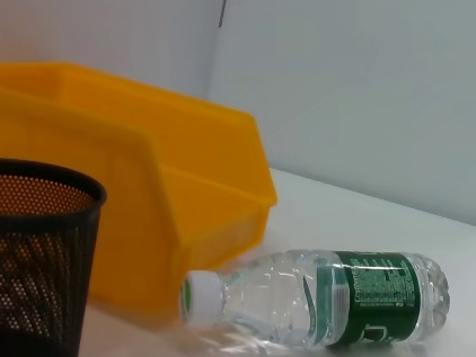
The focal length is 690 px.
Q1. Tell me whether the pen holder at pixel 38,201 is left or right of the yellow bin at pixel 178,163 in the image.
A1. left

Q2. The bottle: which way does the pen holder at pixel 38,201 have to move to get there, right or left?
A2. right

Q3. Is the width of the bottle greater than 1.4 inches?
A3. yes

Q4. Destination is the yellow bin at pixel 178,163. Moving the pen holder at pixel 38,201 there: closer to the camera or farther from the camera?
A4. farther

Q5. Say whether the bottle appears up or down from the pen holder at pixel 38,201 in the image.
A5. down

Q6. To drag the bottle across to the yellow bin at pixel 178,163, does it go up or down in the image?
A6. up

